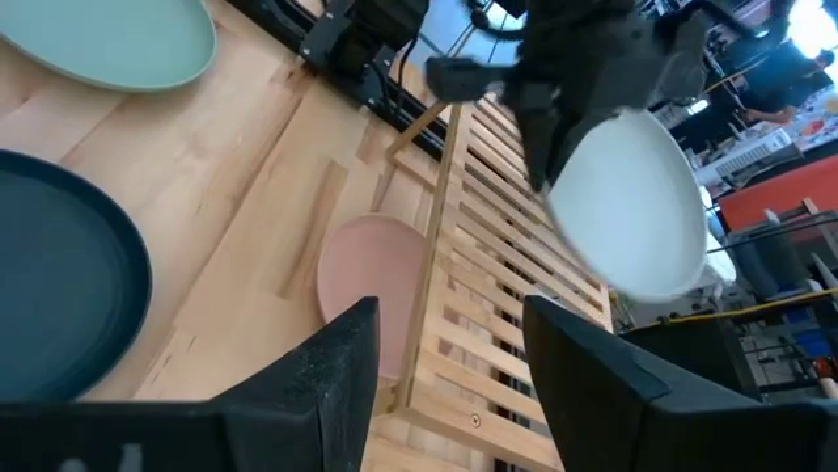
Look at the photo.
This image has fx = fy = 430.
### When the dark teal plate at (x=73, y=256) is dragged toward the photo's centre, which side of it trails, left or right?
left

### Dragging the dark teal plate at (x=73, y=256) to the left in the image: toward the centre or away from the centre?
away from the centre

